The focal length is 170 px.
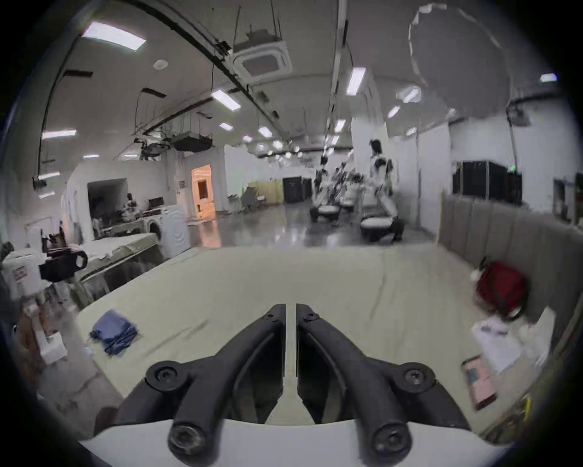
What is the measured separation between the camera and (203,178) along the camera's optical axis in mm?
6981

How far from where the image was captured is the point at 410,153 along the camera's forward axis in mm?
2736

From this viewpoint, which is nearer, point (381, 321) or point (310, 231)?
point (381, 321)

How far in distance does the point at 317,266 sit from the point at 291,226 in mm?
3121

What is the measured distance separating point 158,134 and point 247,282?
312.98 inches

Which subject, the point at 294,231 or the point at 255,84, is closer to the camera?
the point at 294,231

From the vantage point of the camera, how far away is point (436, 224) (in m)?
2.18

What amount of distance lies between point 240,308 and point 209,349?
0.21 meters

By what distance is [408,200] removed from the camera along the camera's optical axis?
122.41 inches

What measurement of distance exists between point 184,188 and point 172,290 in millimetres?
7999

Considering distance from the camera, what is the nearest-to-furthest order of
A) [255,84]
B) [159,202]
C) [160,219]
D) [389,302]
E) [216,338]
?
1. [216,338]
2. [389,302]
3. [160,219]
4. [255,84]
5. [159,202]

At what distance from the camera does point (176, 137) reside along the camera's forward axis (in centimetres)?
499.2

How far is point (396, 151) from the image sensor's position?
132.52 inches

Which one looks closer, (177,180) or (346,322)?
(346,322)

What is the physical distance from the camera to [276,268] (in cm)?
90.8

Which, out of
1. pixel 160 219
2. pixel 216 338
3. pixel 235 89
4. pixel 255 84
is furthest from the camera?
pixel 255 84

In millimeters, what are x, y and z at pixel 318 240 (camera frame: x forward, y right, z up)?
(2856, 448, -103)

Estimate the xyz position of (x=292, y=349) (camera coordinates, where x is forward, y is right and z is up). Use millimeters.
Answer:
(397, 2, -311)

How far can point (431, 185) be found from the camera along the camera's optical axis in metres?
2.23

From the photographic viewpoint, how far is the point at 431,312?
41.8 cm

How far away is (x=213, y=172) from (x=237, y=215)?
2420mm

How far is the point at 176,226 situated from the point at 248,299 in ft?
8.59

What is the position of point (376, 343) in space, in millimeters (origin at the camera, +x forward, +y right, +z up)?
(374, 233, -300)
